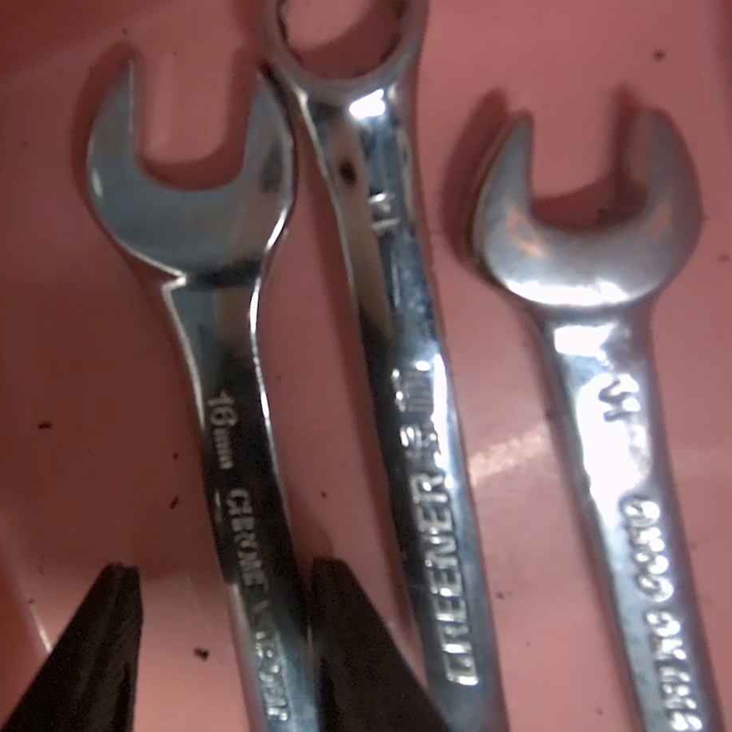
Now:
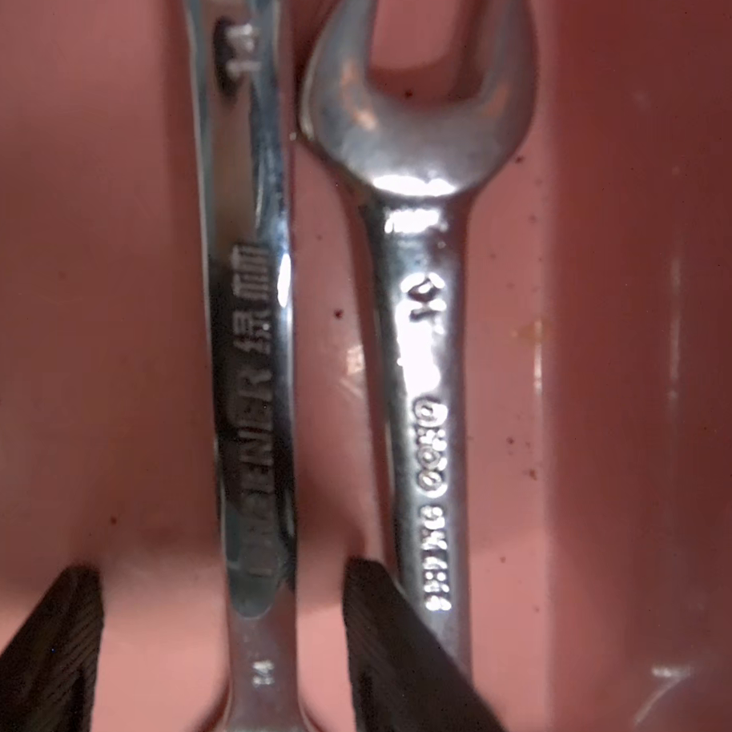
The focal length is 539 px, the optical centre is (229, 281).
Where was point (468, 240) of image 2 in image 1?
[655, 343]
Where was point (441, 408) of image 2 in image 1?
[653, 506]
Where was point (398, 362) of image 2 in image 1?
[597, 463]
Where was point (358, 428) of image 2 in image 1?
[561, 529]
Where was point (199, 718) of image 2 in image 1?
out of view
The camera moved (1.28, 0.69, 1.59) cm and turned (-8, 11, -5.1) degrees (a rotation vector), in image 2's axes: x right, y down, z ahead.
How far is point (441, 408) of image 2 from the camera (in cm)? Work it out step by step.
Match in image 1: (653, 506)
Lens distortion: small, but non-square pixels can throw off triangulation
Depth by eye ≈ 8.2 cm
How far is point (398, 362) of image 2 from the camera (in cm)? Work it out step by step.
Match in image 1: (597, 463)
Lens distortion: small, but non-square pixels can throw off triangulation
Depth by eye ≈ 8.0 cm
